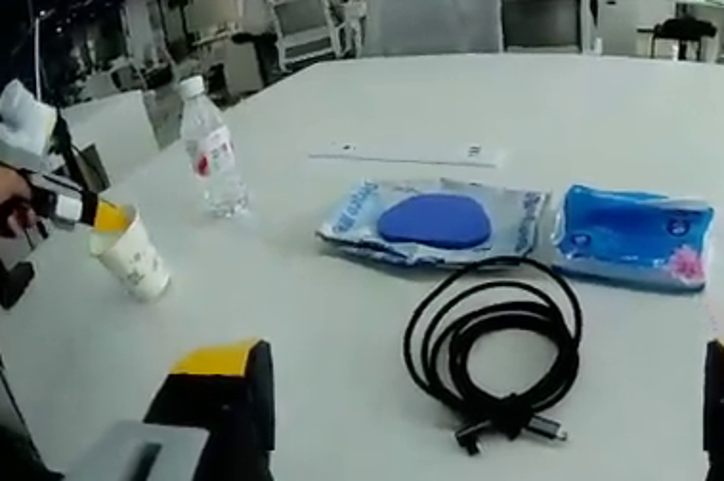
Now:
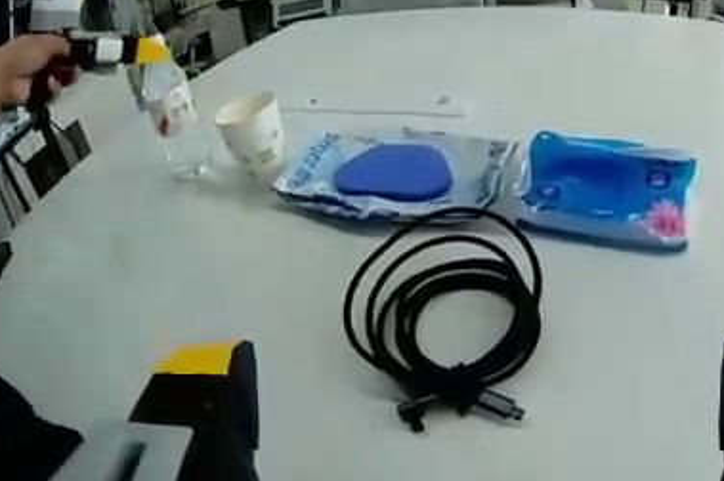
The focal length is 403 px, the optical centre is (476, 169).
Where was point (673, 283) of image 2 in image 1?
[695, 321]
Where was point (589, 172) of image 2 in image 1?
[617, 221]
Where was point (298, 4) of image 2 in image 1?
[311, 44]
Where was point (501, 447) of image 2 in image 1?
[547, 467]
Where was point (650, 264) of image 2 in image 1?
[674, 304]
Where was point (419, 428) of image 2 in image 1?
[474, 451]
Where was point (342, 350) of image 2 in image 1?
[401, 384]
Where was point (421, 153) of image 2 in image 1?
[459, 203]
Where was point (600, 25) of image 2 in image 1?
[614, 71]
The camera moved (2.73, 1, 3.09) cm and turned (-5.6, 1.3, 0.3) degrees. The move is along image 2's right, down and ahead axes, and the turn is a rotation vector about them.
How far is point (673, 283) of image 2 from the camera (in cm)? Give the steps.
In image 1: (695, 321)
Lens distortion: too large to triangulate
Depth by eye ≈ 25.7 cm
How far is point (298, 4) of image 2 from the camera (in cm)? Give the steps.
In image 1: (311, 44)
Lens distortion: too large to triangulate
Depth by eye ≈ 272.8 cm
